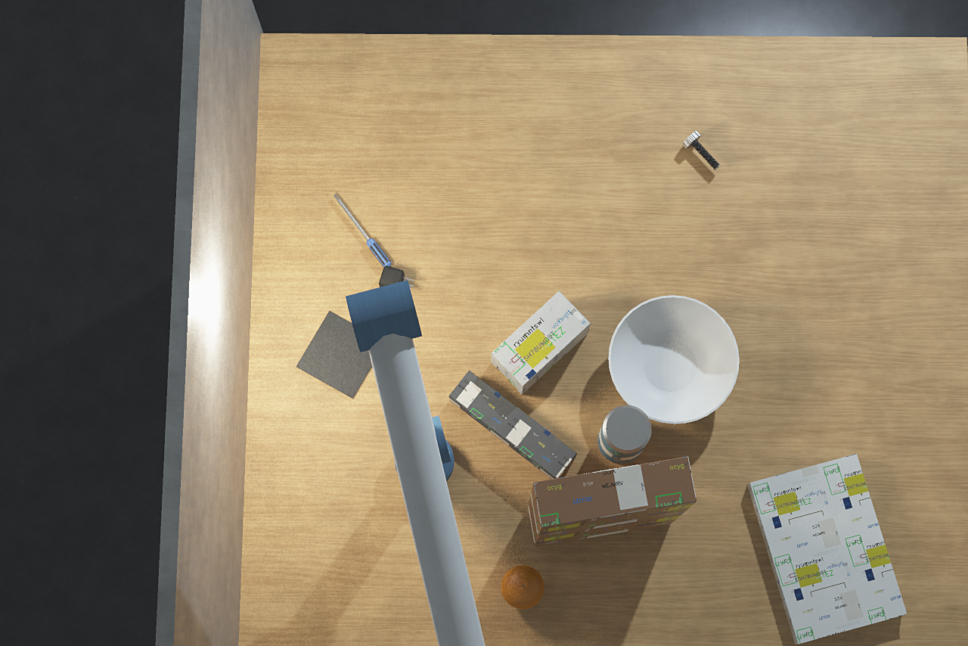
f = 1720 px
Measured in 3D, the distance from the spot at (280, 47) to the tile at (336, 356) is 0.48 metres.
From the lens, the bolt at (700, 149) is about 2.50 metres away.
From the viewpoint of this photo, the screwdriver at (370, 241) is 2.48 metres away.
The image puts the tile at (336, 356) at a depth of 2.45 metres.
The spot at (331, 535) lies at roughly 2.41 metres from the camera.
